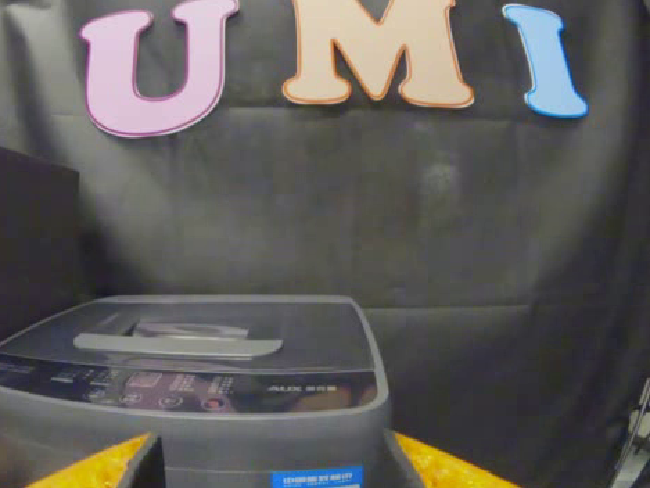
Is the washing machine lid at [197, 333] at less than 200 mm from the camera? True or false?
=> False
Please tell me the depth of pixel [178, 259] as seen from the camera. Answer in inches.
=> Approx. 26.8 in
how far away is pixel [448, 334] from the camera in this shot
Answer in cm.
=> Approx. 71.7 cm
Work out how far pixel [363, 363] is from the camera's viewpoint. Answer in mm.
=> Approx. 351 mm
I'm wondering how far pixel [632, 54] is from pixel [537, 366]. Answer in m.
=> Approx. 0.810 m
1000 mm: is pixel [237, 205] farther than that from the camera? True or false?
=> False
